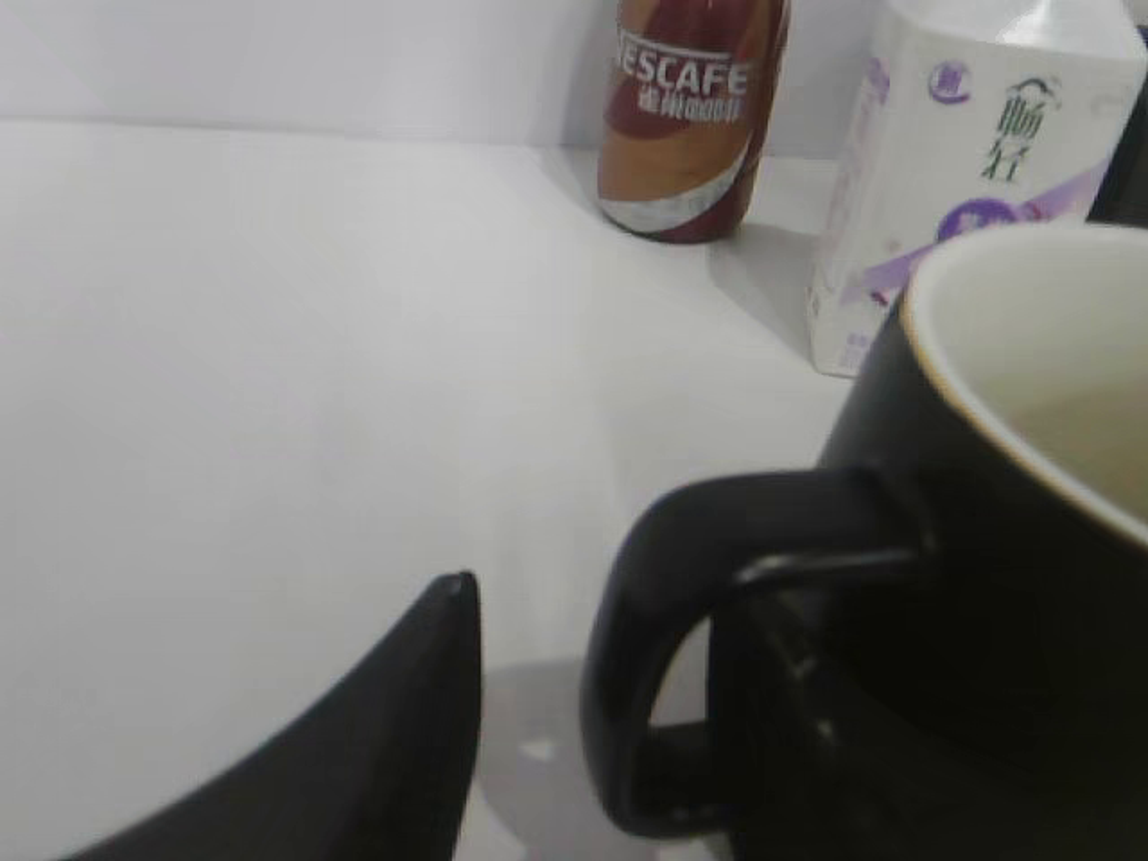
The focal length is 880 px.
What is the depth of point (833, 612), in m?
0.10
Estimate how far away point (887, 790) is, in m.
0.07
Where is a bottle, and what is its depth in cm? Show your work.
Location: (695, 61)
Opposite edges: (609, 105), (765, 126)
Size in the image = √((765 - 609)² + (126 - 105)²) = 157 px
Actual size ≈ 5.2 cm
Distance from the camera = focal length · actual size / size in the image = 880 · 5.2 / 157 = 29.1 cm
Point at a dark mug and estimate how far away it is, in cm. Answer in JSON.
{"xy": [922, 601], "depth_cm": 9.2}
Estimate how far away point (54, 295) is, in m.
0.24
